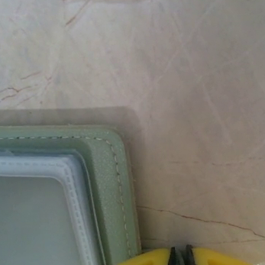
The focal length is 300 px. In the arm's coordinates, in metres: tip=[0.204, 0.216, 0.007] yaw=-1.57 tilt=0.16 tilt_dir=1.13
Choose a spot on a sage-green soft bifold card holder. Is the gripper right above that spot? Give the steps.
Sage-green soft bifold card holder: at (117, 195)
Spot straight below the gripper: (180, 263)
Offset right in the picture ≈ -0.016 m
Offset up in the picture ≈ 0.026 m
Picture right, in the arm's axes = (cos(yaw), sin(yaw)) = (cos(-1.57), sin(-1.57)) = (0.001, -1.000)
Picture up, in the arm's axes = (-sin(yaw), cos(yaw)) = (1.000, 0.001)
Move = offset right × picture right + offset up × picture up = -0.016 × (0.001, -1.000) + 0.026 × (1.000, 0.001) = (0.026, 0.016) m
Goal = tip + move = (0.204, 0.216) + (0.026, 0.016) = (0.230, 0.232) m
Length of the move = √(0.026² + 0.016²) = 0.031 m
Lined up (within 0.02 m)? 0.031 ≥ 0.02, so no
